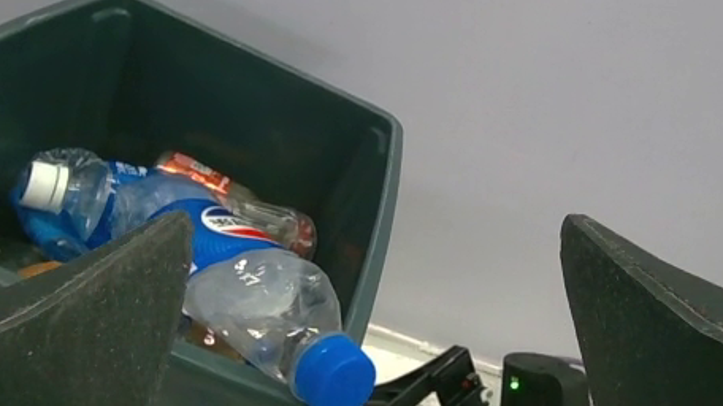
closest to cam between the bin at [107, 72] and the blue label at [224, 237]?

the blue label

